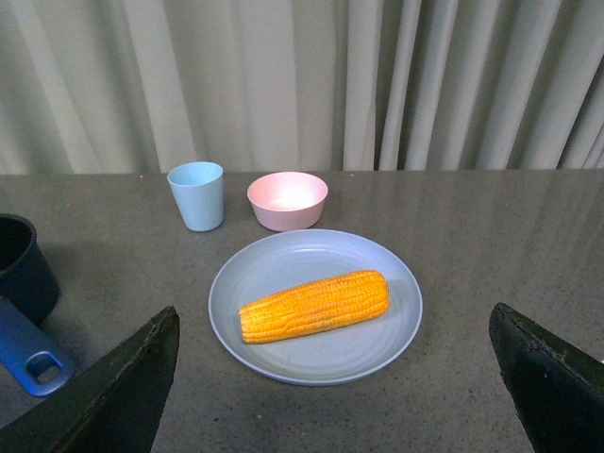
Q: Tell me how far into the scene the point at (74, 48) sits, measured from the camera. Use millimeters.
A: 587 mm.
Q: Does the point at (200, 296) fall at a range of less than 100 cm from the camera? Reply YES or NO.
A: YES.
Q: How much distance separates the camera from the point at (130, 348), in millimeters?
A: 80 mm.
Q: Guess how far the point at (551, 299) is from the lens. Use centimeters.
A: 43.1 cm.
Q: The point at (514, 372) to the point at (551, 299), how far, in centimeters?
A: 41.9 cm.
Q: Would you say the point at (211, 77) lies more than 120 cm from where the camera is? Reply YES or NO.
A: NO.
